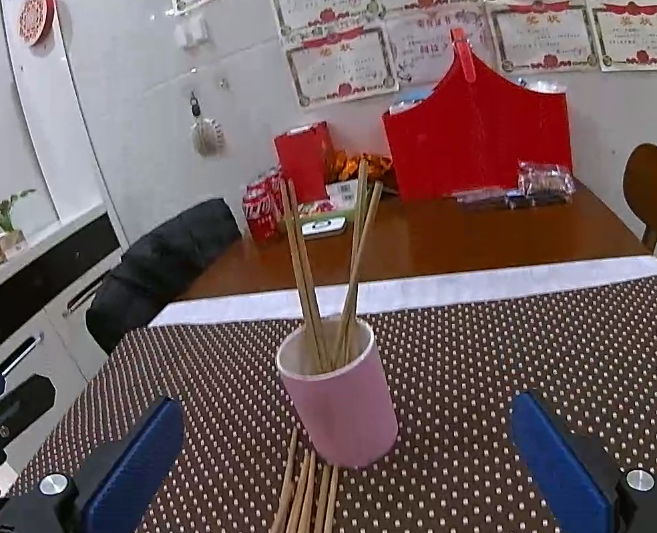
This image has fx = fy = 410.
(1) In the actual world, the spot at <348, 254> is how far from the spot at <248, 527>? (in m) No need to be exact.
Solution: I get 0.51m.
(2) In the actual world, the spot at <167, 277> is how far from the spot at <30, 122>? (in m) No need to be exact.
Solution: I get 1.15m.
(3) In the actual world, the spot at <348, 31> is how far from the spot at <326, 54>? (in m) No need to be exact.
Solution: I get 0.09m.
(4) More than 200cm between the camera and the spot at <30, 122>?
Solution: No.
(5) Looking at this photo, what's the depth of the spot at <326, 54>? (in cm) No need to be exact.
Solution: Close to 98cm.
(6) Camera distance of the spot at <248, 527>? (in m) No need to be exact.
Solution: It's roughly 0.29m from the lens.
